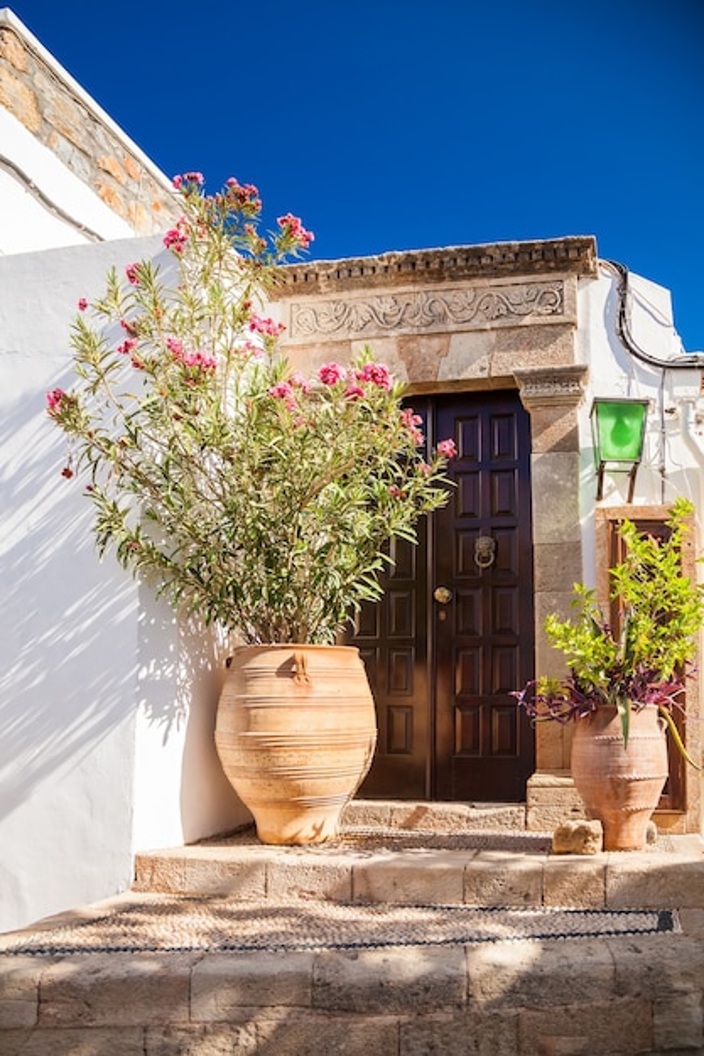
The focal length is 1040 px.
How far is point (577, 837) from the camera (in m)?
4.113
